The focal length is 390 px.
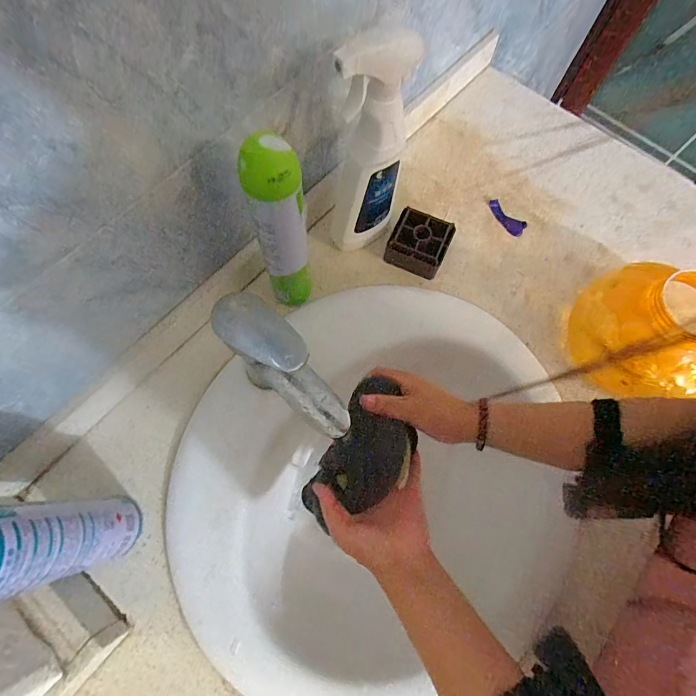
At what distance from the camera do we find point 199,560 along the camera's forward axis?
41.4 cm

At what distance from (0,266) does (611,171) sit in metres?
0.80

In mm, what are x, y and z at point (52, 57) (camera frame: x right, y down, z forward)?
(-171, -168, 226)

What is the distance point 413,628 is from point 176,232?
41.9cm

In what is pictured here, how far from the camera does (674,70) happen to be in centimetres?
125.3

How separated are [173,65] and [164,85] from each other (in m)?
0.01

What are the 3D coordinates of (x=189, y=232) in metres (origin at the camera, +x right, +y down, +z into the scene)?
(-0.166, -0.121, 0.409)

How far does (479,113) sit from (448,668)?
2.586ft

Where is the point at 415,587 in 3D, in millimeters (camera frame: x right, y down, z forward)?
(58, 204, 335)

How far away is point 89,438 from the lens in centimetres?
46.2

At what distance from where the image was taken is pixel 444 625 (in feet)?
1.03

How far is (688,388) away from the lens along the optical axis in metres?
0.47

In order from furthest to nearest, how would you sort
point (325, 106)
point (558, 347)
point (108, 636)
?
point (558, 347) → point (325, 106) → point (108, 636)

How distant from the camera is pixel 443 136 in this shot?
0.67 metres

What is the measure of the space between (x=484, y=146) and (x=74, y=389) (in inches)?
27.80

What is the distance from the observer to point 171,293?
44.8cm

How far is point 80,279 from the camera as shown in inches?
13.39

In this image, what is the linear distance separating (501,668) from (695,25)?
1736 millimetres

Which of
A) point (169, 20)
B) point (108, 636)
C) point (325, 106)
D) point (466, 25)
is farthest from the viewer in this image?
point (466, 25)

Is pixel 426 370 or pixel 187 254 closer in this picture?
pixel 187 254

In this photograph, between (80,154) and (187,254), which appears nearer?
(80,154)

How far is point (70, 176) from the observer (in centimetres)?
27.7
